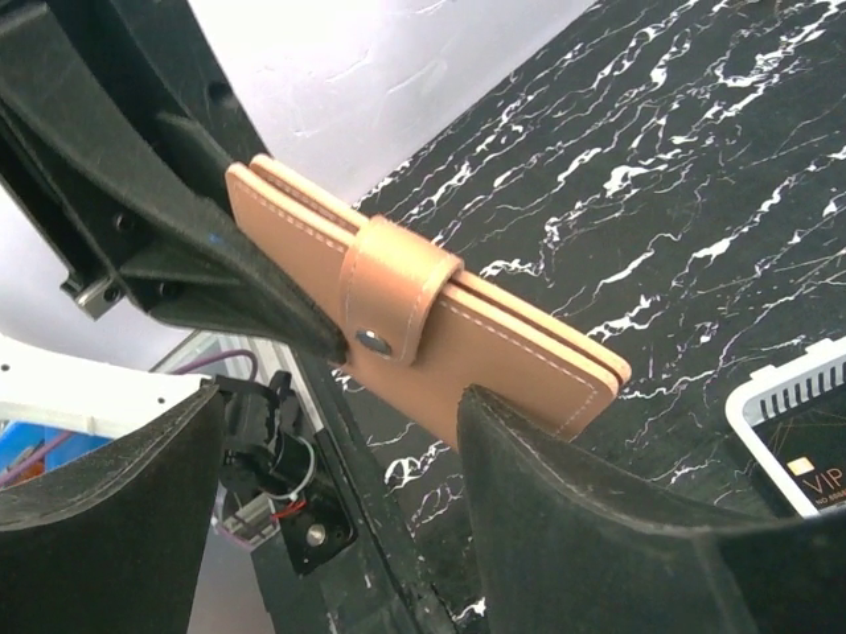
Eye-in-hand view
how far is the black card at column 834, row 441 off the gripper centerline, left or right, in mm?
Right 302 millimeters
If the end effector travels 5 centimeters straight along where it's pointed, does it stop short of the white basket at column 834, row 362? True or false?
True
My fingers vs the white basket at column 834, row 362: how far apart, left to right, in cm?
Right 30.9 centimeters
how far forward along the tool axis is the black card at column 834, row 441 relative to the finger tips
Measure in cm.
8.2 centimeters
